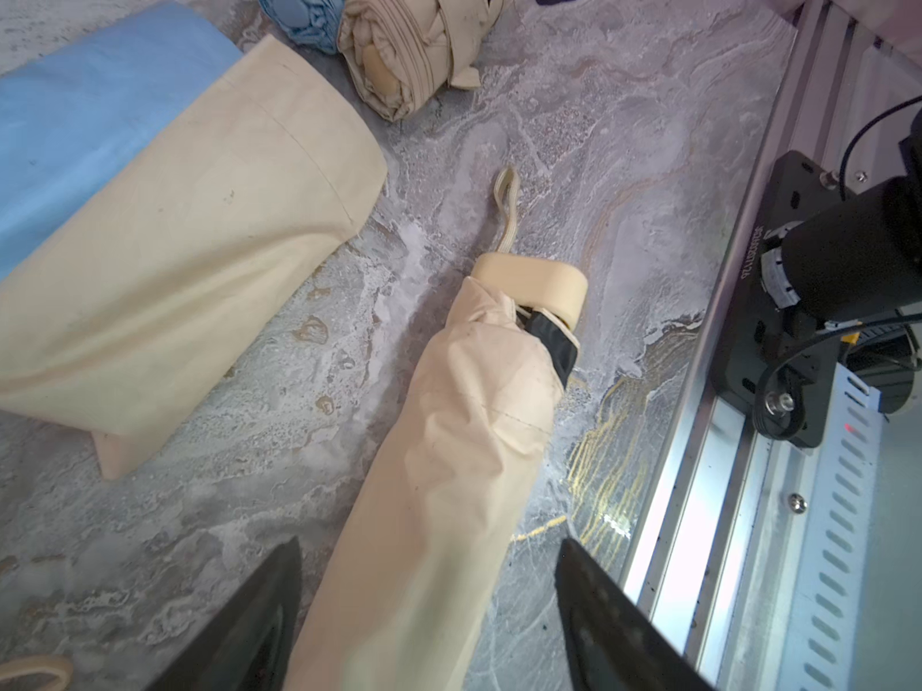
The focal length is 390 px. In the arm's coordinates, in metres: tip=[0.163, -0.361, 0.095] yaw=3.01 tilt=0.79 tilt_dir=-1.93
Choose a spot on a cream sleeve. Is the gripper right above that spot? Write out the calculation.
Cream sleeve: at (437, 479)
Spot straight below the gripper: (405, 535)
Offset right in the picture ≈ 0.012 m
Offset up in the picture ≈ 0.017 m
Picture right, in the arm's axes = (cos(yaw), sin(yaw)) = (cos(3.01), sin(3.01)) = (-0.991, 0.131)
Picture up, in the arm's axes = (-sin(yaw), cos(yaw)) = (-0.131, -0.991)
Move = offset right × picture right + offset up × picture up = 0.012 × (-0.991, 0.131) + 0.017 × (-0.131, -0.991) = (-0.014, -0.015) m
New position = tip + move = (0.163, -0.361) + (-0.014, -0.015) = (0.149, -0.376) m
Length of the move = √((-0.014)² + (-0.015)²) = 0.021 m
Lined up (within 0.02 m)? 0.021 ≥ 0.02, so no
